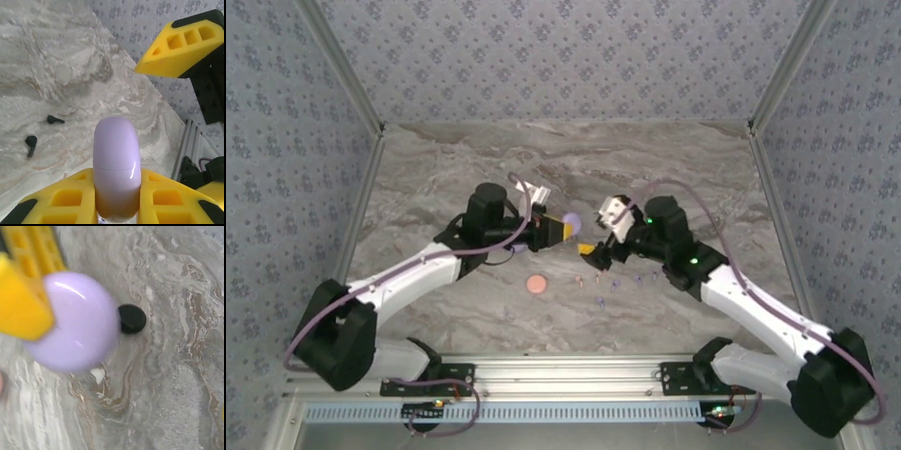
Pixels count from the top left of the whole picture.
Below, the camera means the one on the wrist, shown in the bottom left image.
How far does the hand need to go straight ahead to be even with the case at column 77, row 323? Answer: ~3.5cm
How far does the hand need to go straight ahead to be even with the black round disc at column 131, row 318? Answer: ~25.6cm
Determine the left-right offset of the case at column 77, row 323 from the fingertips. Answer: 1.1cm left
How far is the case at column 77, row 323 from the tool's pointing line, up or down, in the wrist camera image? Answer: 1.5cm up
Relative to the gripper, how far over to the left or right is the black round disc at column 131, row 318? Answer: 4.8cm right
